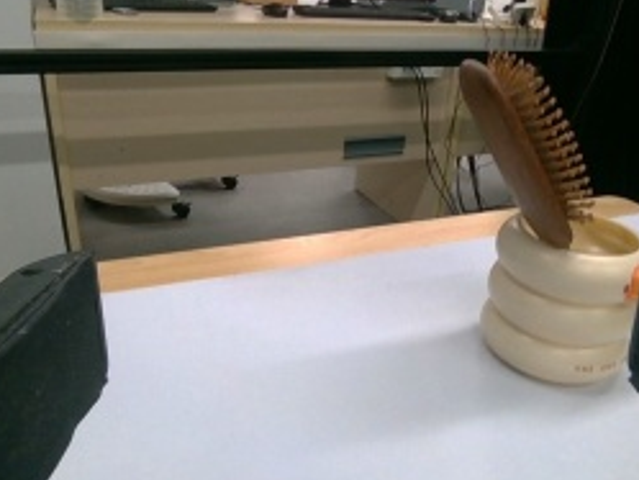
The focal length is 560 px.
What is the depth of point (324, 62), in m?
1.205
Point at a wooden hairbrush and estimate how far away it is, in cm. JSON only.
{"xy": [519, 119], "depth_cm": 31.6}
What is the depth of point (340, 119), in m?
1.644
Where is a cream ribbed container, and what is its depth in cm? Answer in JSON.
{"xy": [560, 306], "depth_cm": 36.1}
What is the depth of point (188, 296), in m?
0.467
